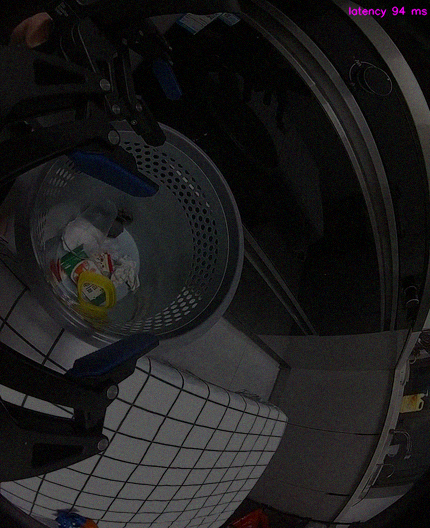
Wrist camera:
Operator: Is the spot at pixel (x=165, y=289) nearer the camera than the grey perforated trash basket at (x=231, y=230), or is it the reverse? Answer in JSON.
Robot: {"result": "grey perforated trash basket at (x=231, y=230)"}
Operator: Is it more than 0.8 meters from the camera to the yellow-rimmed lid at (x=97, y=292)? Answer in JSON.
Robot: {"result": false}
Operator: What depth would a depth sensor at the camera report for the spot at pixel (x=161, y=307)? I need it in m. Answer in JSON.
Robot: {"result_m": 0.284}
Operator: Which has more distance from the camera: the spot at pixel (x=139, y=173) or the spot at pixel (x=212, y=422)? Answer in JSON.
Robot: {"result": "spot at pixel (x=212, y=422)"}
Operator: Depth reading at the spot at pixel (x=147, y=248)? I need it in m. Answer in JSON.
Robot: {"result_m": 0.413}
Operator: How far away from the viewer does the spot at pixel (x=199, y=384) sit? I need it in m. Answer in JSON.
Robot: {"result_m": 0.224}
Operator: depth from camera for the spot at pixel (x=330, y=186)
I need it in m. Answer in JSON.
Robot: {"result_m": 0.260}
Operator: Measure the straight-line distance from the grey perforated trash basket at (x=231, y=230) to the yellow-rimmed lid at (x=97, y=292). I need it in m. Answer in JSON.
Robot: {"result_m": 0.255}
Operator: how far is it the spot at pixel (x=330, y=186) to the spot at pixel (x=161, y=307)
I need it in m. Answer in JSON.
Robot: {"result_m": 0.320}
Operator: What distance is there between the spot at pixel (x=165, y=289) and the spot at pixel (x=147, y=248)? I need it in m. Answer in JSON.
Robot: {"result_m": 0.127}
